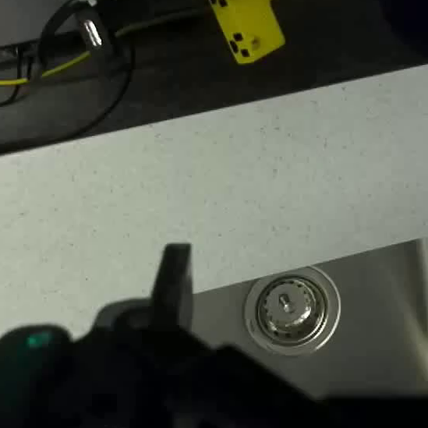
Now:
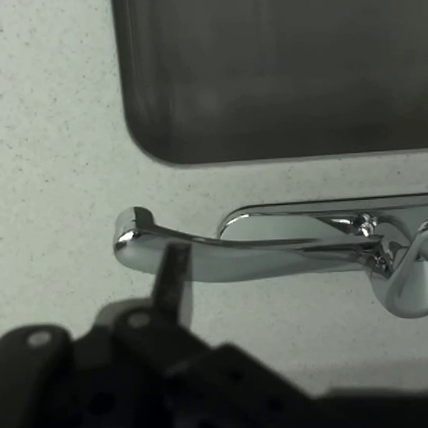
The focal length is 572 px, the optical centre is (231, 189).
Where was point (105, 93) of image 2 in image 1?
out of view
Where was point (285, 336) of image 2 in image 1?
out of view
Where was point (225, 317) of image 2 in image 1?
out of view
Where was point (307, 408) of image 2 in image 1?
on the gripper
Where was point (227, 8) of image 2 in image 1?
hidden
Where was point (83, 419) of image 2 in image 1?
on the gripper
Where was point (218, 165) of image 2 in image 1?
out of view
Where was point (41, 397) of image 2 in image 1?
on the gripper
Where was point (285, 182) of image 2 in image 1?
out of view
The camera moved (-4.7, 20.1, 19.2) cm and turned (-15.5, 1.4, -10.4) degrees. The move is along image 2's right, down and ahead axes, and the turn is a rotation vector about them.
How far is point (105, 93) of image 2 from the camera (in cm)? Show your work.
Same point in image 1: out of view, so can't triangulate
Estimated depth ≈ 39.7 cm
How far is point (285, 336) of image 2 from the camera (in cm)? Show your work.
Same point in image 1: out of view, so can't triangulate
Estimated depth ≈ 51.5 cm
